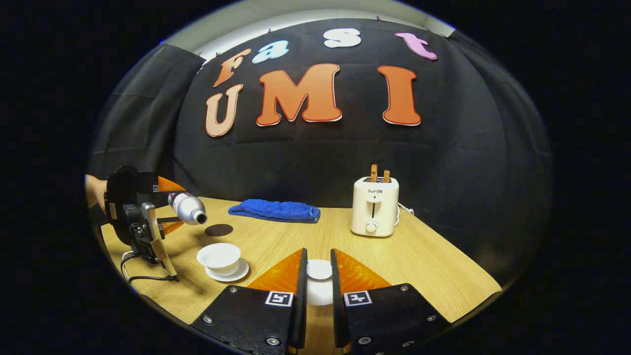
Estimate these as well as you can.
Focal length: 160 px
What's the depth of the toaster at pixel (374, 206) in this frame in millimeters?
368 millimeters
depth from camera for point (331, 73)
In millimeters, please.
491 millimeters
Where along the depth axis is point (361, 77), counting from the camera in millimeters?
462 millimeters
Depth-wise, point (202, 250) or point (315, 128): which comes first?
point (202, 250)
